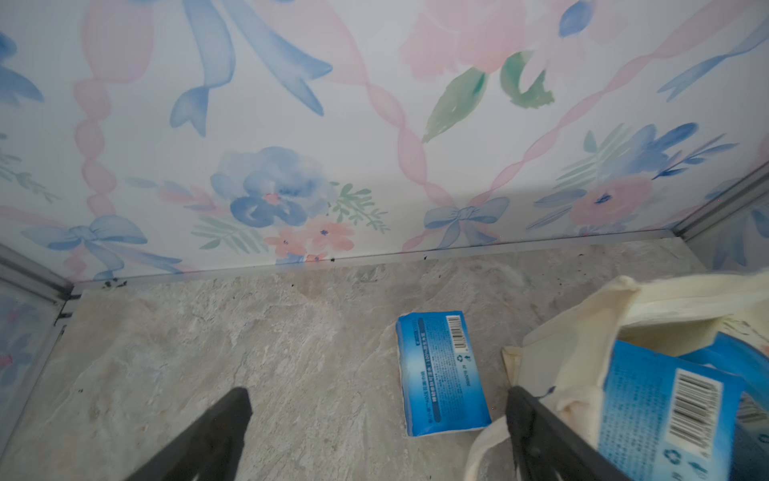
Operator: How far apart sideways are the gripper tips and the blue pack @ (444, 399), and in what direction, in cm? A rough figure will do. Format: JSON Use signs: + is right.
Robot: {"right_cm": 8}
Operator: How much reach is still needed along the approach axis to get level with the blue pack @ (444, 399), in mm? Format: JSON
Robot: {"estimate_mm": 141}
